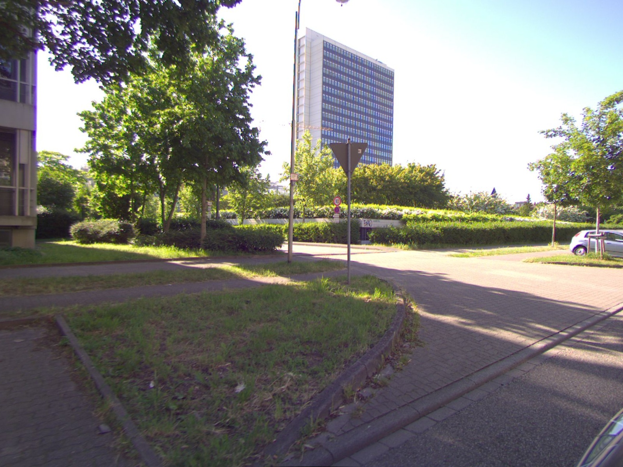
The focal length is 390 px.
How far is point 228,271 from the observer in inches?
369

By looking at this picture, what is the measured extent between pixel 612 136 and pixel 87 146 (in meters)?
25.4

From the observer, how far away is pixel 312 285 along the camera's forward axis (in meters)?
7.87

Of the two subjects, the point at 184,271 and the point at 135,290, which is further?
the point at 184,271

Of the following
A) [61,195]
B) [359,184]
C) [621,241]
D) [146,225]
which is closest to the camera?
[621,241]

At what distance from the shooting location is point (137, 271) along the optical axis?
30.9 ft

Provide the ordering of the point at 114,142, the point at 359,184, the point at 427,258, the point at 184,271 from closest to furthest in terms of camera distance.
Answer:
1. the point at 184,271
2. the point at 427,258
3. the point at 114,142
4. the point at 359,184

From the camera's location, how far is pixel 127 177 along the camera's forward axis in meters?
19.6

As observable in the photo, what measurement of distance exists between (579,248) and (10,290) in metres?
23.5

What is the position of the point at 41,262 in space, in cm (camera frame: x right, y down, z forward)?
(-696, 72, 1001)

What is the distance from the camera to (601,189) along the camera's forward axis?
16.4m

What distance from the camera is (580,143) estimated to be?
1714 cm

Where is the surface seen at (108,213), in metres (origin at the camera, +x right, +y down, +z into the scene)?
(-12.64, -1.23, 24.05)

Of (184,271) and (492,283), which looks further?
(492,283)

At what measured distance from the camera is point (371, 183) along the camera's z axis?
40.2 metres

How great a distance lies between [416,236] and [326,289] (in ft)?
48.8

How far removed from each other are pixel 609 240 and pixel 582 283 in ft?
36.8

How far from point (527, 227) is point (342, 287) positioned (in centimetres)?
2864

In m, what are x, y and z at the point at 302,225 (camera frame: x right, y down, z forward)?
(-0.61, -0.51, 26.76)

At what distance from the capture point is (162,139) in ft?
47.4

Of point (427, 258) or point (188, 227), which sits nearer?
point (427, 258)

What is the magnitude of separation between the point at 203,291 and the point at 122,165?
15.4 meters

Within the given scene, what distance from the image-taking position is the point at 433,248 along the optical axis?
20.4 m
